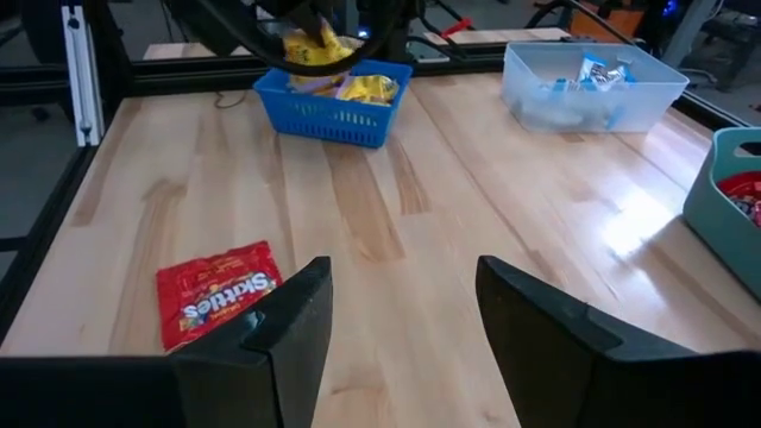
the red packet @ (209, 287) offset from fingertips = 13.1 centimetres to the left, 9.1 centimetres down and 14.2 centimetres forward
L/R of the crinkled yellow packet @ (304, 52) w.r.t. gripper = left
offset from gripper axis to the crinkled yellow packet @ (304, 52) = 8.0 centimetres to the left and 6.8 centimetres up
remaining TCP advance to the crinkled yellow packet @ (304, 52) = 29.5 centimetres
